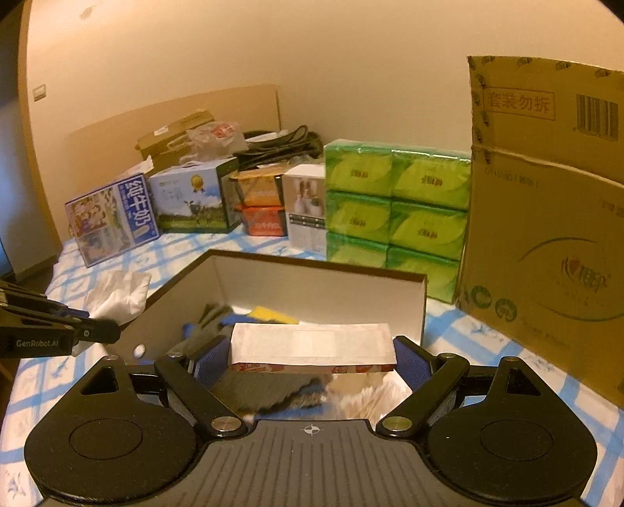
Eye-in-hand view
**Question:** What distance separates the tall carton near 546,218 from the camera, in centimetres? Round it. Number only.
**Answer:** 27

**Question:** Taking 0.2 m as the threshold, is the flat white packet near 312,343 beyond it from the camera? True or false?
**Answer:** False

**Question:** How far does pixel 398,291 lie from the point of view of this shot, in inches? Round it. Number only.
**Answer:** 14

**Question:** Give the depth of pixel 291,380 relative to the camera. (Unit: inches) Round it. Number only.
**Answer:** 13

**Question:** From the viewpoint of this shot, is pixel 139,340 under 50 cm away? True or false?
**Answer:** True

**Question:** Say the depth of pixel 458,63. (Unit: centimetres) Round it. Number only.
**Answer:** 69

